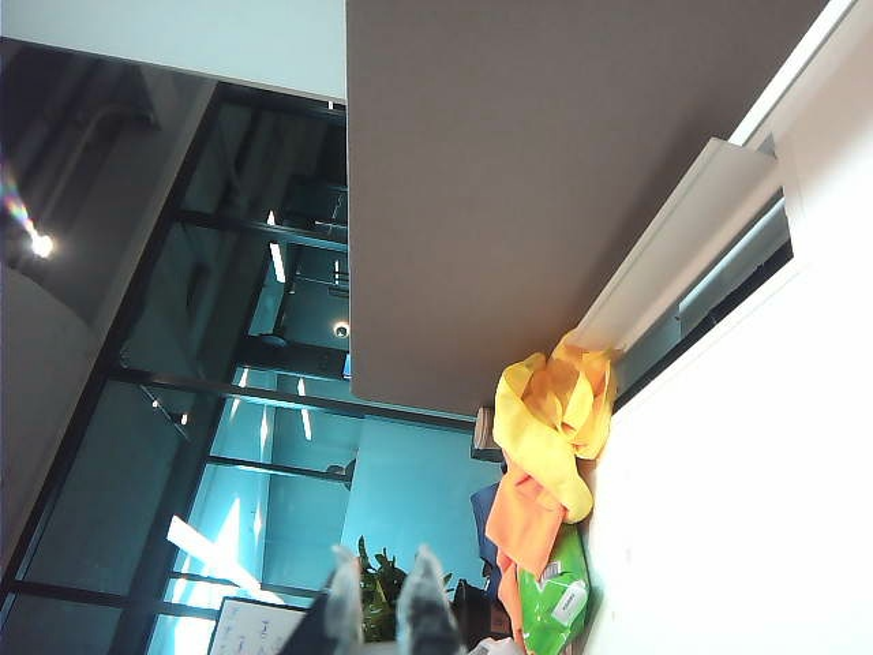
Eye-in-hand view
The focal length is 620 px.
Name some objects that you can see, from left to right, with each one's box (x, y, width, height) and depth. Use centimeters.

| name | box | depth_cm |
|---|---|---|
| whiteboard | [209, 598, 97, 57] | 229.7 |
| gray partition panel | [348, 0, 477, 413] | 55.7 |
| green potted plant | [357, 536, 49, 107] | 87.8 |
| black bag | [453, 580, 59, 70] | 86.8 |
| dark blue fabric | [471, 483, 30, 117] | 89.7 |
| orange cloth | [486, 457, 79, 119] | 78.9 |
| yellow cloth | [494, 334, 121, 189] | 80.4 |
| green plastic package | [518, 524, 71, 131] | 68.8 |

